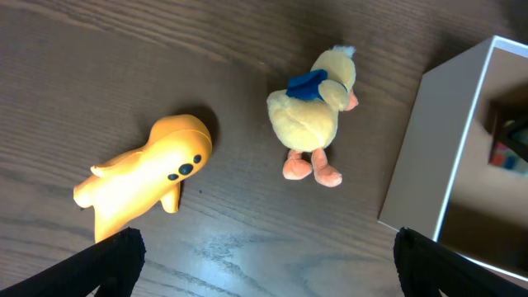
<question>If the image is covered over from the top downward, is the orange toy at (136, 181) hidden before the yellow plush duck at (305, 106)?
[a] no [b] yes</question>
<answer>a</answer>
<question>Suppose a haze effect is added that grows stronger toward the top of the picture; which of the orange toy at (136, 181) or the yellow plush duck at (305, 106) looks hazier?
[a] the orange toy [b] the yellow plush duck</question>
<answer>b</answer>
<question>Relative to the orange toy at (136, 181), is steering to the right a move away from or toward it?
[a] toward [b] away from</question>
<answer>b</answer>
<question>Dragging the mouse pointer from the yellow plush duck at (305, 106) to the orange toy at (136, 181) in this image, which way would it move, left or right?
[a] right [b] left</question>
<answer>b</answer>
